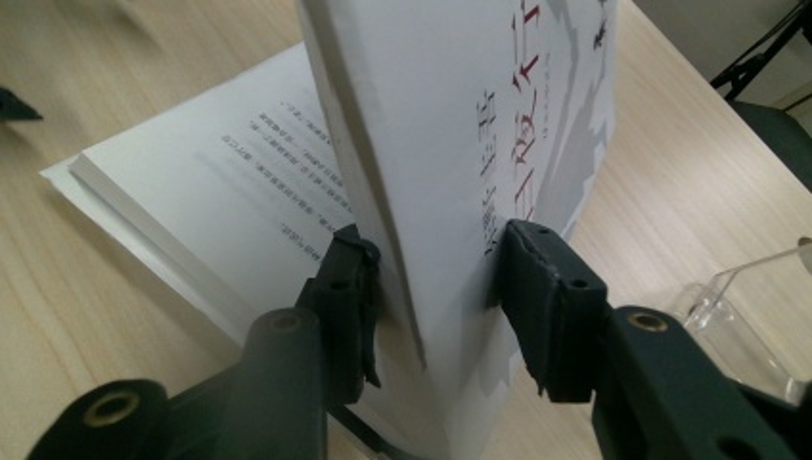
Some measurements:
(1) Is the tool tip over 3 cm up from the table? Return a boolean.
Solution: True
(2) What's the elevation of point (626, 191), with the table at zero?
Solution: Around 0.0 cm
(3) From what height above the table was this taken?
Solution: Around 15.9 cm
